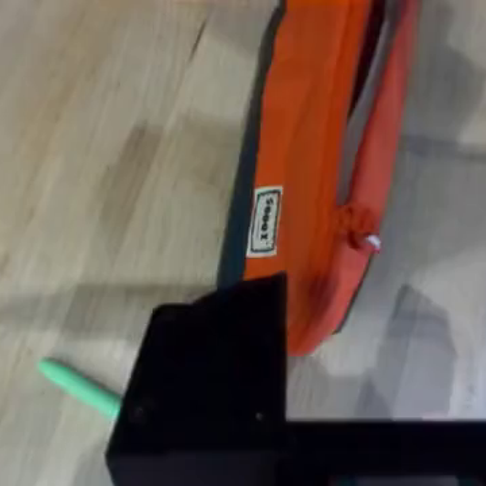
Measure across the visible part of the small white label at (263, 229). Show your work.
Real size ≈ 3.7 cm
Endpoints: (261, 256), (268, 187)
Apparent size = √((268 - 261)² + (256 - 187)²) = 69 px
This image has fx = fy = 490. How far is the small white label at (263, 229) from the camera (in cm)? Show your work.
Distance = focal length · real size / apparent size = 490 · 3.7 / 69 = 26.3 cm
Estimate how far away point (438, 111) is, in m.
0.336
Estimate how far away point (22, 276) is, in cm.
27.0
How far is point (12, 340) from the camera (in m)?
0.265
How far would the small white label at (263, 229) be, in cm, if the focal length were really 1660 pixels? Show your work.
Distance = focal length · real size / apparent size = 1660 · 3.7 / 69 = 89.0 cm
